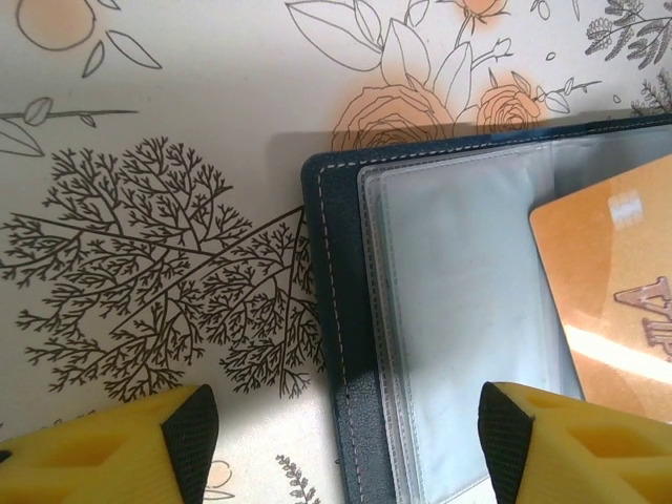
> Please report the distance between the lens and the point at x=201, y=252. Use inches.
around 3.6 inches
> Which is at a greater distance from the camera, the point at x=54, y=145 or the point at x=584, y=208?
the point at x=584, y=208
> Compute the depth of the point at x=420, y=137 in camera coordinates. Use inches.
around 4.4 inches
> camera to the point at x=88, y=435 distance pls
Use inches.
around 2.7 inches
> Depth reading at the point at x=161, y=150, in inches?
around 3.3 inches
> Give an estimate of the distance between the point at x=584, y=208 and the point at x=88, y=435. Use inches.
around 5.2 inches
